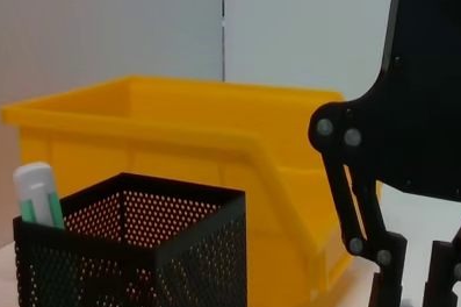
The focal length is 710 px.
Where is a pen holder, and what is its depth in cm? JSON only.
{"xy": [145, 270], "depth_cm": 26.5}
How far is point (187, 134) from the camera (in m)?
0.405
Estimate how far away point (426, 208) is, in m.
0.625
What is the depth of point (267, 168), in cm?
38.9
